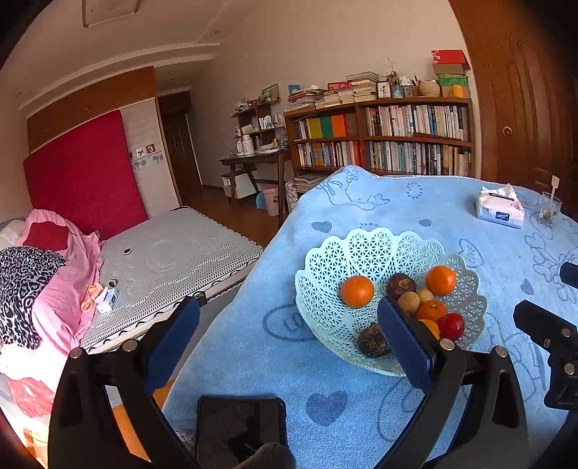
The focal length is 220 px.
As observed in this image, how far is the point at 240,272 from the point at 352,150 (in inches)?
50.03

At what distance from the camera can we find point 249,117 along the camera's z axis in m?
2.631

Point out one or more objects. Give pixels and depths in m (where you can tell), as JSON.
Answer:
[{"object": "dark phone", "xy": [240, 429]}, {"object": "blue cloth", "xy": [379, 209], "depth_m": 0.464}]

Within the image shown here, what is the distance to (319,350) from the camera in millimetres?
193

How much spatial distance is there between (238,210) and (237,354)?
298.3cm

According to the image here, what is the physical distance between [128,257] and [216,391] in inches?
62.38

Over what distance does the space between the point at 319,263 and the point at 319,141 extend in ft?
5.872

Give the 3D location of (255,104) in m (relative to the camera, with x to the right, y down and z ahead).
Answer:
(-0.365, -1.567, 2.304)

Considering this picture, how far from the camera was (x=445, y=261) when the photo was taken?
236mm

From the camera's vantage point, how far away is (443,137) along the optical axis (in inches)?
39.89

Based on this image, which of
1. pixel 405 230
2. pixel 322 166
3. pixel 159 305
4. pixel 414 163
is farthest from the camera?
pixel 322 166

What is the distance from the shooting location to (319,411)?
14.5 cm

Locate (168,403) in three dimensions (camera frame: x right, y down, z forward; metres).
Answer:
(-0.109, 0.155, 0.139)

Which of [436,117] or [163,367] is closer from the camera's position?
[163,367]

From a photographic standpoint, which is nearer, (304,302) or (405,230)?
(304,302)

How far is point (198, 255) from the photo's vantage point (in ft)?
3.877

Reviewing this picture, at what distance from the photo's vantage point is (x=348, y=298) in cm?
23.6

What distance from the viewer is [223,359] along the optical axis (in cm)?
18.1
